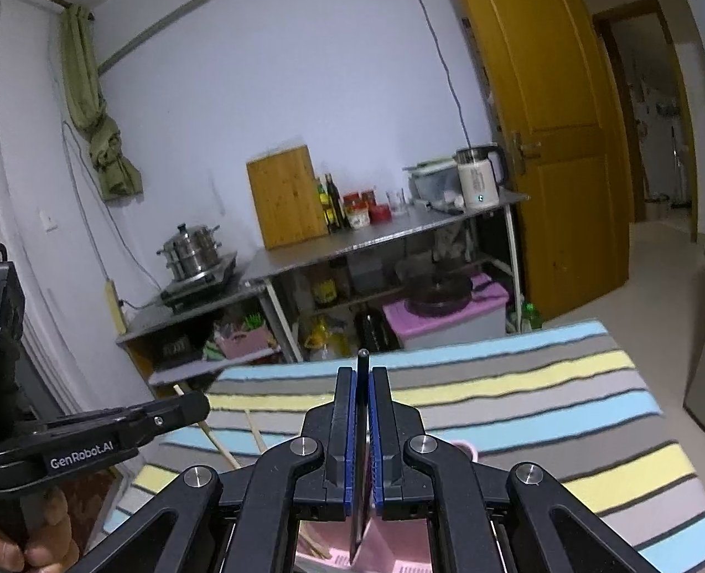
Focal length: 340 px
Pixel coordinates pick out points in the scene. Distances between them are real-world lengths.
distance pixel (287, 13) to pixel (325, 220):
1.1 metres
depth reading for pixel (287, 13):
1.3 metres
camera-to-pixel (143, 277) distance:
1.5 metres
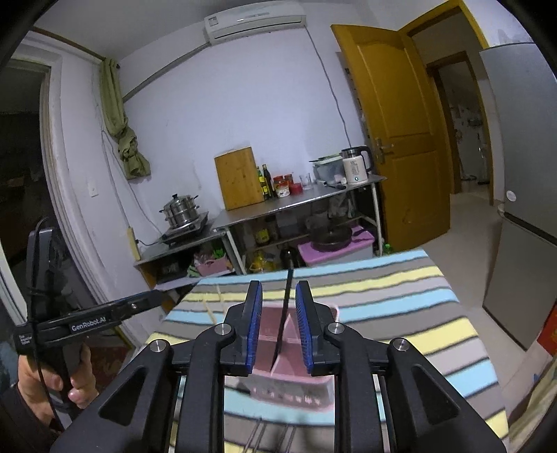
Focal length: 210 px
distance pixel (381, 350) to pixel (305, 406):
0.3 metres
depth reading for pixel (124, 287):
1.1 metres
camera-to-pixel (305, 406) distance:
0.2 metres
